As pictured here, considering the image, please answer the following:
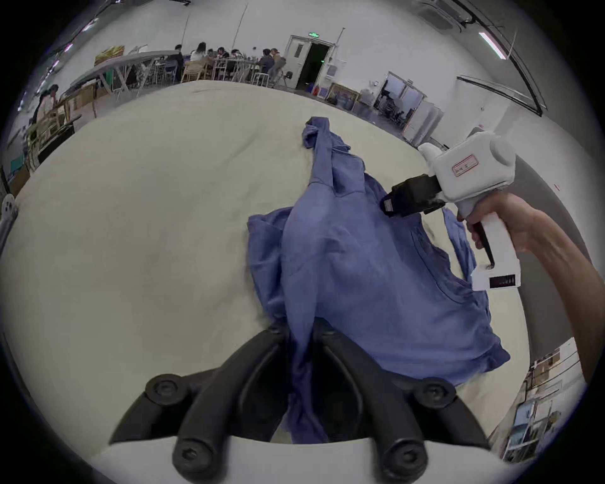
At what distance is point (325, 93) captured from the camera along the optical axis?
477.9 centimetres

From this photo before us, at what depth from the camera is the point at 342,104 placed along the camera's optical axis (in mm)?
4762

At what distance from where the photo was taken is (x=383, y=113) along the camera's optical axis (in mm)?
5689

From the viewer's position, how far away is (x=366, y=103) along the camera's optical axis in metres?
4.703

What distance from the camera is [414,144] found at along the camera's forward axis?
5125 mm

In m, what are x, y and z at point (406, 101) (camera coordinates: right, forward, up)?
(4.204, 4.920, 5.719)

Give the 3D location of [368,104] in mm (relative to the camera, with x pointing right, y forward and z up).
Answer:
(2264, 4708, 4787)

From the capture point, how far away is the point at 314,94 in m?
4.920

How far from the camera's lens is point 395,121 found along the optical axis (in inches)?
229.87

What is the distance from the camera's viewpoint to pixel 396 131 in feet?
18.480

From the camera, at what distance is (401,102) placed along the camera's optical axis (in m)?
5.044
